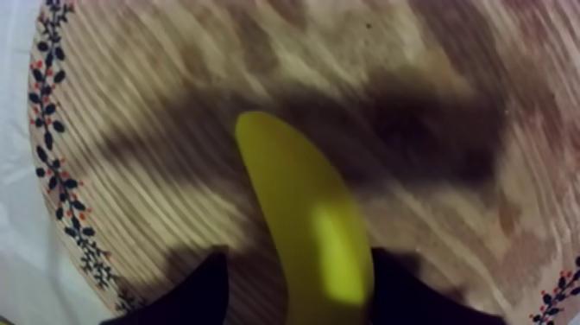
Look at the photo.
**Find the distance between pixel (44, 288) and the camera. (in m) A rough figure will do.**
It's about 0.20 metres away.

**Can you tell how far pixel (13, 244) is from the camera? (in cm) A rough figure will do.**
Roughly 19 centimetres.

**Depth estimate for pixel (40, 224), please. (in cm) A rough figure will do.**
18 centimetres.

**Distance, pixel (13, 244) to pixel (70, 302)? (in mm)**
About 67 millimetres apart.

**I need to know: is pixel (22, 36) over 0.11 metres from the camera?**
Yes.

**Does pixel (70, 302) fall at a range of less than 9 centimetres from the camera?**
No.

